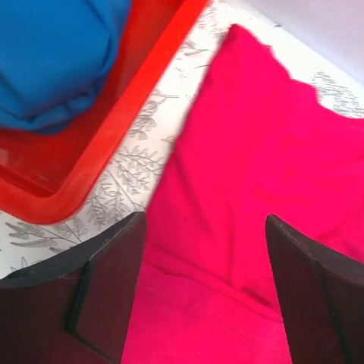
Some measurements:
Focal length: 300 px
Only counting the approach direction, the crimson cloth located at x=273, y=152 is forward of the fingertip plane by 11.3 cm.
To bring the tool in line with the crimson cloth located at x=273, y=152, nudge it right.
